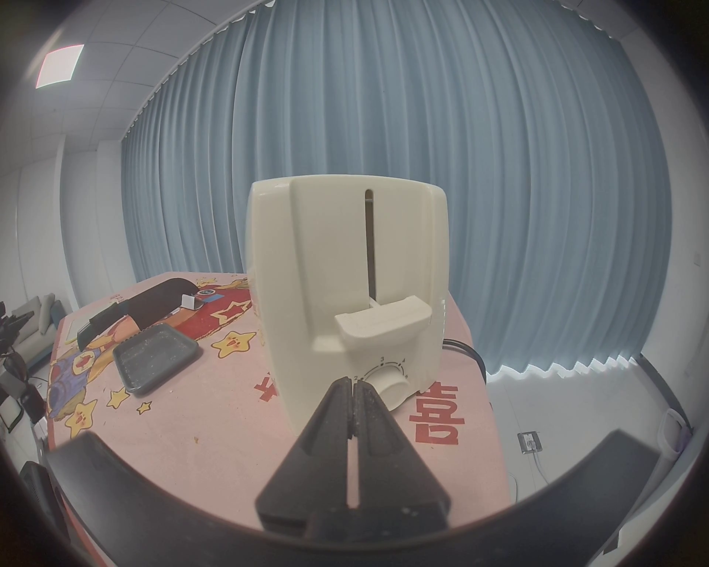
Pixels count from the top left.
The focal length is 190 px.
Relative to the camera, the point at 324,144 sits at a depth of 0.81m.
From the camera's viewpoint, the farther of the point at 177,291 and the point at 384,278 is the point at 177,291.
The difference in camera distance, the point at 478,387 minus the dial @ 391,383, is 0.04m.
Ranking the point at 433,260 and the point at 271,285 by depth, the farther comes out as the point at 433,260.
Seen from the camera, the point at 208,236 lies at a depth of 1.22m.
